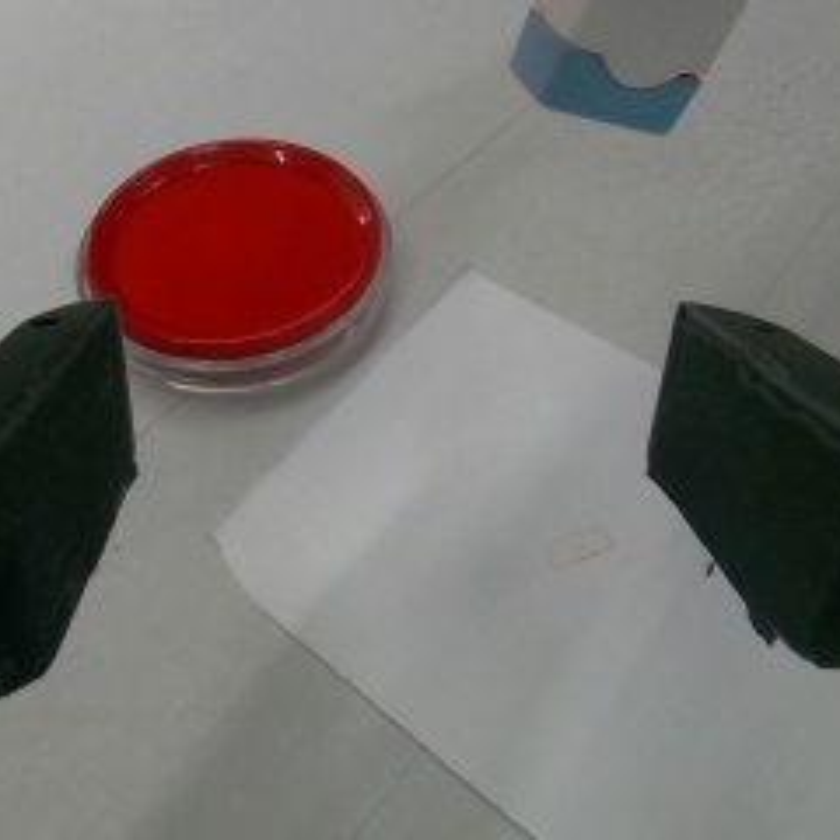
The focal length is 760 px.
[request] Measure the width of the dish at (232,260) from the image. Answer in cm.
[reply] approximately 7.5 cm
[request] From the camera's point of view, is the dish at (232,260) or the paper at (579,579) farther away?
[reply] the dish
[request] distance from the dish at (232,260) to the paper at (579,579)? Answer in cm.
[reply] approximately 11.1 cm
